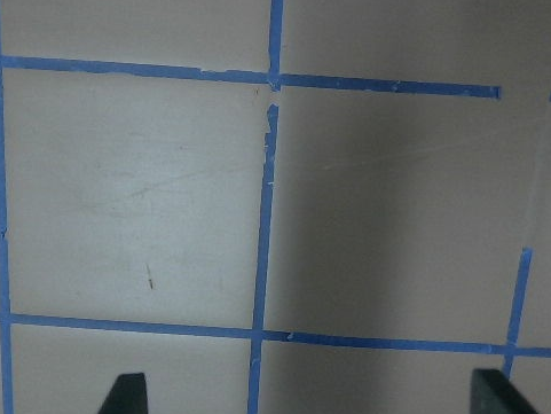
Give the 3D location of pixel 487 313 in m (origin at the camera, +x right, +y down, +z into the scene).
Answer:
(0.198, 0.099, 0.504)

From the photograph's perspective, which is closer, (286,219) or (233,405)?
(286,219)

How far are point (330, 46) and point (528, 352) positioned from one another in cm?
34.2

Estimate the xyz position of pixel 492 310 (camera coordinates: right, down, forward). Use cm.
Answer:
(20.2, 9.6, 50.3)

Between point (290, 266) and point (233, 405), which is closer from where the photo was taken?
point (290, 266)

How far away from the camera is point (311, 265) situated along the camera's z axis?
1.612ft

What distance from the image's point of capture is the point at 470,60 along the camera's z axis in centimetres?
44.8

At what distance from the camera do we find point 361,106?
45.7 cm

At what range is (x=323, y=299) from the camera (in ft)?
1.64

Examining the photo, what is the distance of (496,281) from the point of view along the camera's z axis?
49.6cm

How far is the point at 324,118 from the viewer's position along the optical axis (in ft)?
1.51

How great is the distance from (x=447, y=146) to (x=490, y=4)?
0.12 metres

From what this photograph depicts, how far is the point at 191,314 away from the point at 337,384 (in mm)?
156

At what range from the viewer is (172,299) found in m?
0.50

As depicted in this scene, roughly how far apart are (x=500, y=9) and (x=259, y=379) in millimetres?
394

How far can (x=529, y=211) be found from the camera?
480 millimetres

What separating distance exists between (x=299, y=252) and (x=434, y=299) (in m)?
0.13

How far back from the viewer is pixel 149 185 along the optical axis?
0.47 meters

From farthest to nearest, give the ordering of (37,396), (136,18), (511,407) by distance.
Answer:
(37,396)
(136,18)
(511,407)

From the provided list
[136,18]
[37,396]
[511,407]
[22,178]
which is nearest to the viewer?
[511,407]

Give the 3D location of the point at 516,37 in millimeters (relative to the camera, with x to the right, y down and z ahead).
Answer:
(201, -142, 444)

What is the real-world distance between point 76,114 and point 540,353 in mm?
482

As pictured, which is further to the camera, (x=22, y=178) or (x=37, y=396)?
(x=37, y=396)
